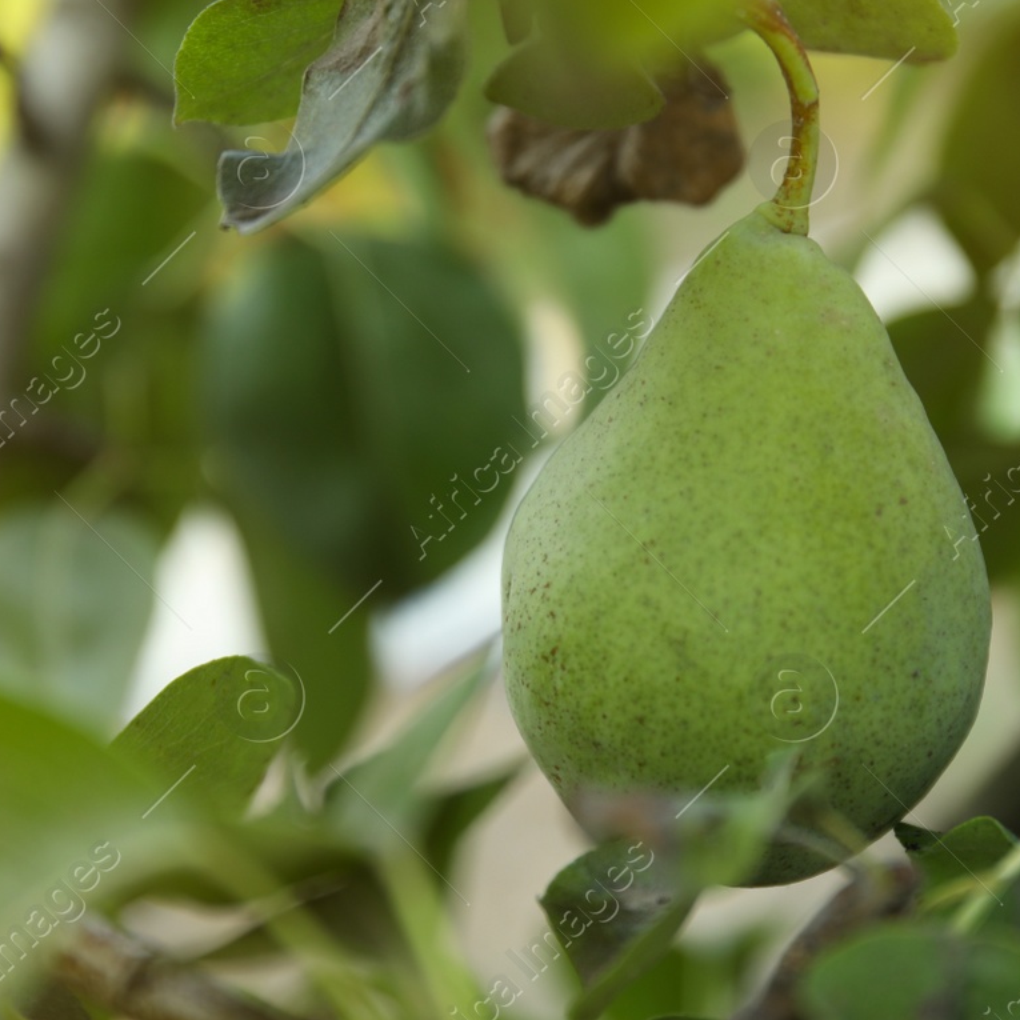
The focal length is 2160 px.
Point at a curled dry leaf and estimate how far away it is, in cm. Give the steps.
Location: (628, 151)
Endpoints: (500, 172), (740, 132)
Span in pixels = √((740 - 500)² + (172 - 132)²) = 243 px
True span ≈ 3.6 cm
Depth = focal length · true span / span in pixels = 2160 · 3.6 / 243 = 32.0 cm
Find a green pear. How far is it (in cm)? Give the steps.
Location: (754, 559)
Endpoints: (754, 879), (767, 207)
Span in pixels = √((767 - 754)² + (879 - 207)²) = 672 px
True span ≈ 7.8 cm
Depth = focal length · true span / span in pixels = 2160 · 7.8 / 672 = 25.1 cm
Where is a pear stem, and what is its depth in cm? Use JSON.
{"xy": [800, 108], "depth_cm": 27.3}
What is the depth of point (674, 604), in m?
0.245
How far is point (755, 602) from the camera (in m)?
0.244
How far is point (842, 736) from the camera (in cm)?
24.7
